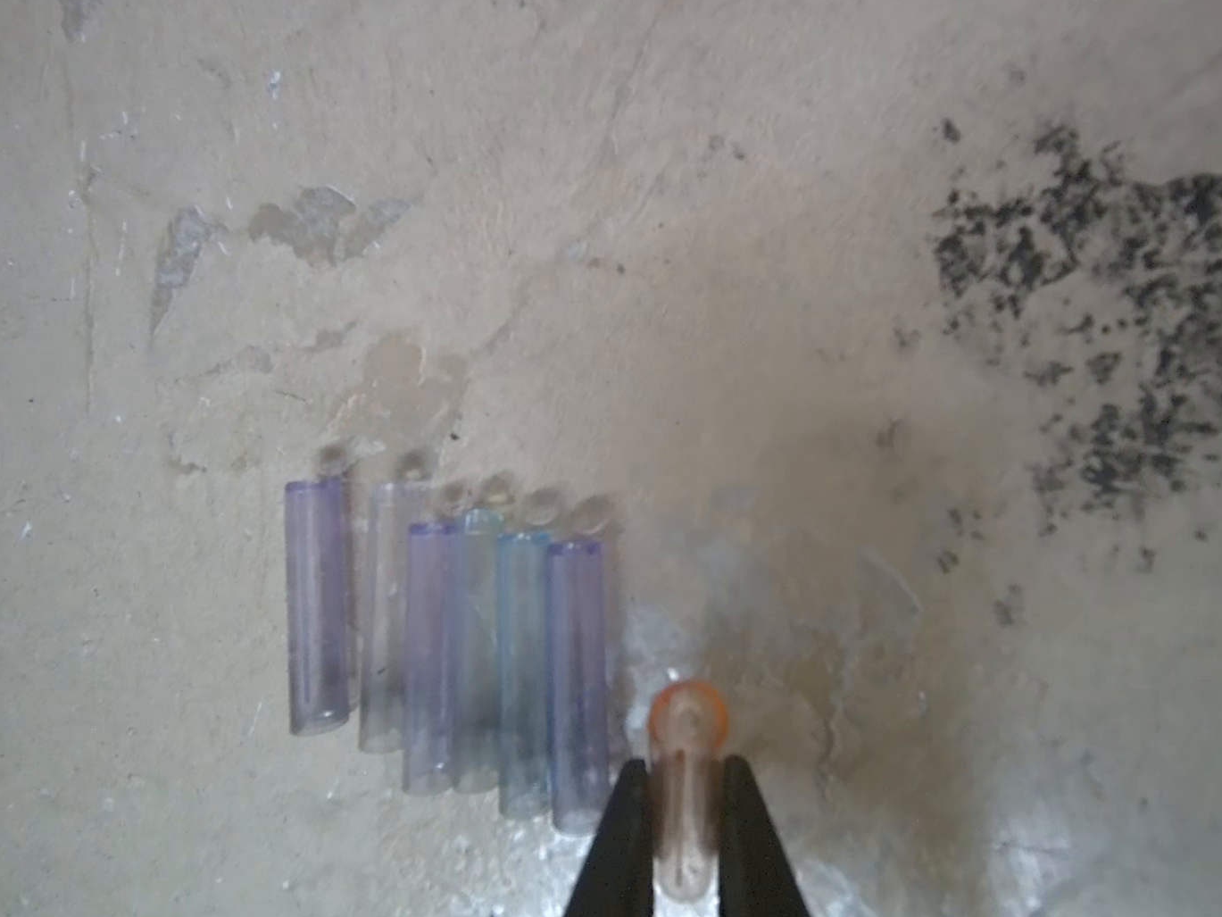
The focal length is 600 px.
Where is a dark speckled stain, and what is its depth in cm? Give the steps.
Location: (1126, 318)
Edge pixels: (1039, 129), (1220, 481)
Size in pixels = sqrt((1220 - 1039)^2 + (481 - 129)^2) = 396 px
Physical size: about 5.8 cm
Distance = focal length * physical size / size in pixels = 600 * 5.8 / 396 = 8.8 cm
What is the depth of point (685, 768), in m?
0.10
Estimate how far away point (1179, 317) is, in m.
0.09
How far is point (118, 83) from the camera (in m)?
0.14
